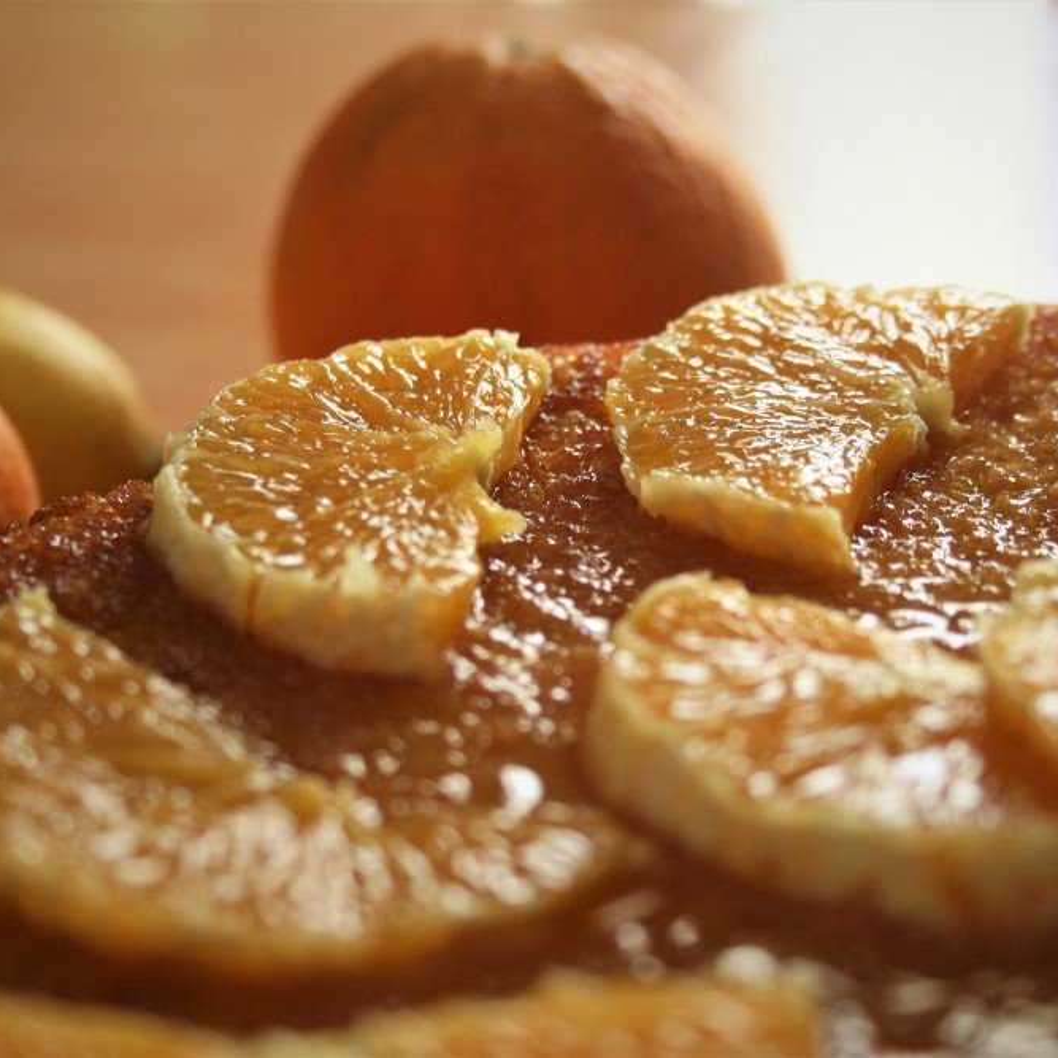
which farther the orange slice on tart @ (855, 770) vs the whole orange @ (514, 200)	The whole orange.
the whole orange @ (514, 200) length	3.0 inches.
